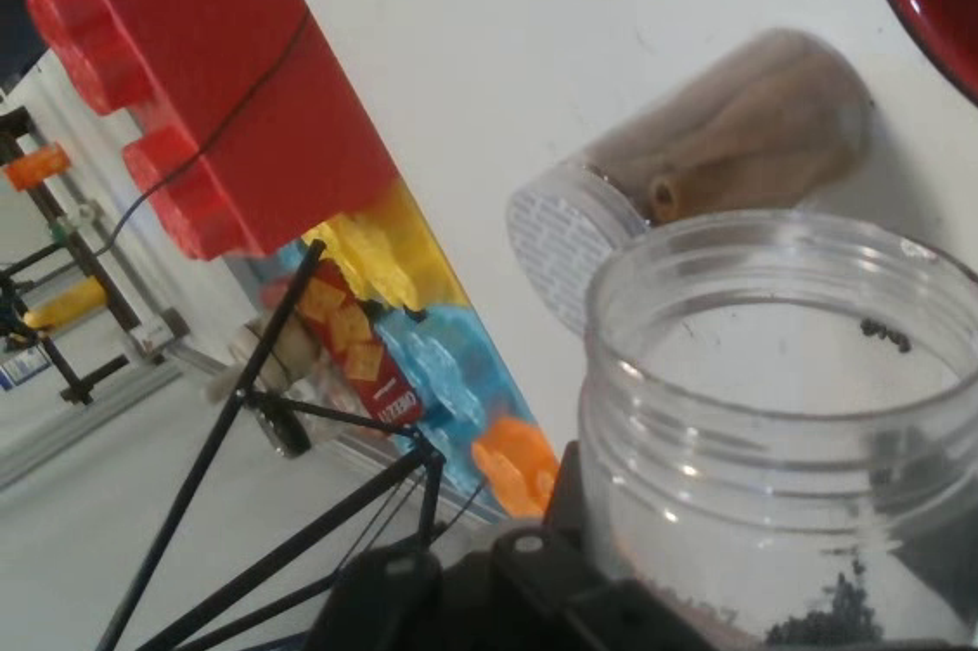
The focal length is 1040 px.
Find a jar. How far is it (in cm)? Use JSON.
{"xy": [767, 128], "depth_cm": 34.4}
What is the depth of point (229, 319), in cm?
152.4
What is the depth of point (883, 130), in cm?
36.3
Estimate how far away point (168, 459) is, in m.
2.191
